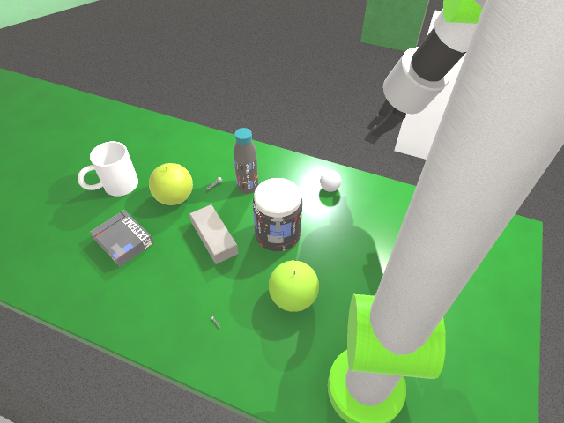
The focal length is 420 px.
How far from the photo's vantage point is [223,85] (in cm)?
258.7

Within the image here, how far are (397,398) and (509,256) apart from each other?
0.36 metres

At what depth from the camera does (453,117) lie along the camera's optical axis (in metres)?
0.22

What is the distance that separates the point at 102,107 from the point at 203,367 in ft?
2.30

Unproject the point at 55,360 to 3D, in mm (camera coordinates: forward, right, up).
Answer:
(1508, -814, -536)

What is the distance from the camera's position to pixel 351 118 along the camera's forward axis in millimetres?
2388

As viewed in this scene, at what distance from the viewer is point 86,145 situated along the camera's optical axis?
3.051ft

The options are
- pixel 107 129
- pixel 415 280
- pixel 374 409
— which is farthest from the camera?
pixel 107 129

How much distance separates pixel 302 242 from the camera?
76.8 cm

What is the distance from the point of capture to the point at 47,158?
2.967ft

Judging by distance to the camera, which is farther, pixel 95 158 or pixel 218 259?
pixel 95 158

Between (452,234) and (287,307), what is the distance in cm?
41.2

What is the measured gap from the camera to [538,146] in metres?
0.20

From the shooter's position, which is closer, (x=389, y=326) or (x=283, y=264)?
(x=389, y=326)

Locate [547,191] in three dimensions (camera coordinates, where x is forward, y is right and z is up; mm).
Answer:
(2042, 1291, 96)

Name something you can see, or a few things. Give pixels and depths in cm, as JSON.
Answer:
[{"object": "box", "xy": [122, 238], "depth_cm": 74.1}, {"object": "ball", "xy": [330, 181], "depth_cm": 81.6}, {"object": "bottle", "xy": [245, 161], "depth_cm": 77.4}, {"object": "mug", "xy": [112, 174], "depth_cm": 79.2}]

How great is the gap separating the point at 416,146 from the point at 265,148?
4.668ft

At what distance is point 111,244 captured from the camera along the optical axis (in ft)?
2.40
